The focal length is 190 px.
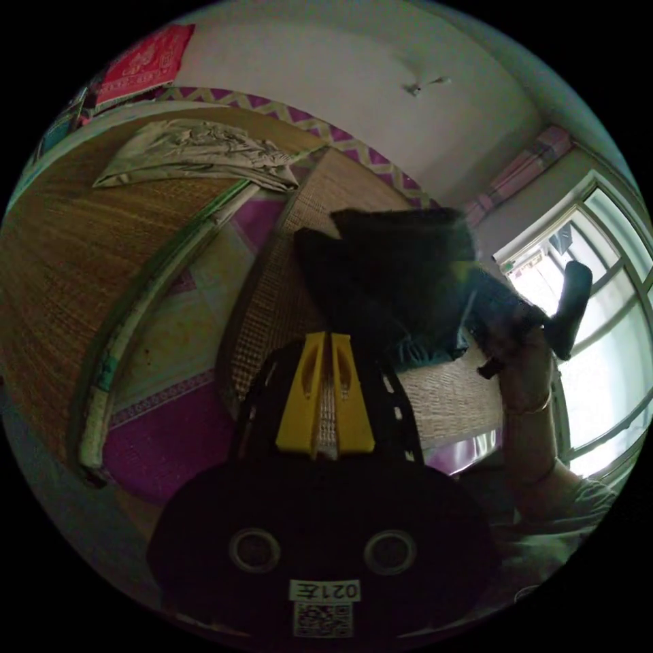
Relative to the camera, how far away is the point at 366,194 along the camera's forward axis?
2.797 feet

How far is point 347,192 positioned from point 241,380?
84.3 cm

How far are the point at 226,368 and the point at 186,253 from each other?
17.9cm

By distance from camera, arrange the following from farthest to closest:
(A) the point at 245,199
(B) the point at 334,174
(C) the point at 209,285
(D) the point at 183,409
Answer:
(B) the point at 334,174 → (A) the point at 245,199 → (C) the point at 209,285 → (D) the point at 183,409

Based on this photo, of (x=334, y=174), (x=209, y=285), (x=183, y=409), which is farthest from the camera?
(x=334, y=174)

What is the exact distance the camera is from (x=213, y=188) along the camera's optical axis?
0.940ft

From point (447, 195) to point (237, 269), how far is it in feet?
7.781

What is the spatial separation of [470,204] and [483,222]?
9.12 inches

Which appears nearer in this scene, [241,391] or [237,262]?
[241,391]

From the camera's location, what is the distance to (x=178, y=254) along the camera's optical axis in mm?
208

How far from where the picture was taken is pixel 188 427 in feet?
0.512

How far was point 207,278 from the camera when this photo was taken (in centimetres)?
24.0

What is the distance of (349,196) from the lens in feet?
2.253

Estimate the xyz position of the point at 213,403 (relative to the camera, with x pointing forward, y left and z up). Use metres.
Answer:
(0.183, 0.131, -0.080)

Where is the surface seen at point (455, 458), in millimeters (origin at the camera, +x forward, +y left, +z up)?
(390, -334, -341)

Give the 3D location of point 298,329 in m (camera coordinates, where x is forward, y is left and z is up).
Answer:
(0.272, 0.047, 0.003)

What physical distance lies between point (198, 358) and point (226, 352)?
0.035 m

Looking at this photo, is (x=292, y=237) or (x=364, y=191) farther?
(x=364, y=191)

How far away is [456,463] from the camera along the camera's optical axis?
1.266 ft

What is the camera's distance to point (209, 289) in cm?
23.6

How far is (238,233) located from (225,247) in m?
0.048

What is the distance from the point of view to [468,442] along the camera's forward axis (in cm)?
44.4
